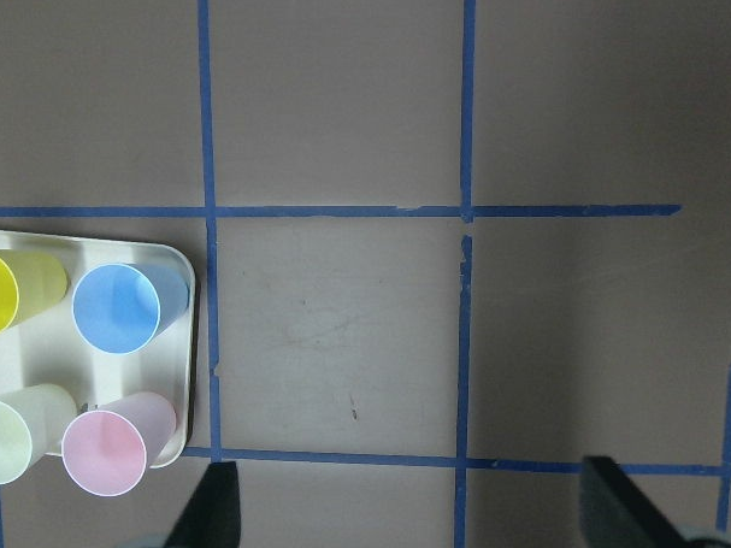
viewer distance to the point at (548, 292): 51.0 centimetres.
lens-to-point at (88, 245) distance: 54.0 centimetres.
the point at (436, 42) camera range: 49.2 centimetres.
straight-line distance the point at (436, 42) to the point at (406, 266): 20.1 centimetres.
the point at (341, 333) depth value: 53.2 centimetres.
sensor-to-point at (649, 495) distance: 52.5 centimetres.
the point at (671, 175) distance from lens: 48.8 centimetres.
